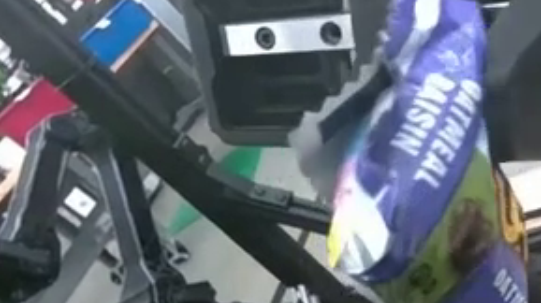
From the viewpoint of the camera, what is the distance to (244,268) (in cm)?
270.1

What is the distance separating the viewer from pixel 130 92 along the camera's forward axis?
531mm

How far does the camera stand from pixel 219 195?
552mm

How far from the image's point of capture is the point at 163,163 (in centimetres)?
54.6

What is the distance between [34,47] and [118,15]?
3324 mm

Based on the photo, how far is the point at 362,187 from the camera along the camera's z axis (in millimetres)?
68

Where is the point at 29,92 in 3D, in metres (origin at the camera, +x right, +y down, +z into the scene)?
(-1.107, -0.270, 3.190)

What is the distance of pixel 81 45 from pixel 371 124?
0.487 m

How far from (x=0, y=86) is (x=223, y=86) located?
3.514 m

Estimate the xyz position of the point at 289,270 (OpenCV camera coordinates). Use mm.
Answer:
(19, 116, 596)

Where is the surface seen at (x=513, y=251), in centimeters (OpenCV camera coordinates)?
(3.3, 1.4, 7.7)

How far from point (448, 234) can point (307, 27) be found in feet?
0.341

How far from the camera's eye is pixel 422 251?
0.068 m

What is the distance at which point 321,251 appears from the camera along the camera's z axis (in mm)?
603

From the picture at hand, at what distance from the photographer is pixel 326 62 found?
0.163 metres

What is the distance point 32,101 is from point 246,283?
55.00 inches

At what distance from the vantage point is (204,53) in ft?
0.572
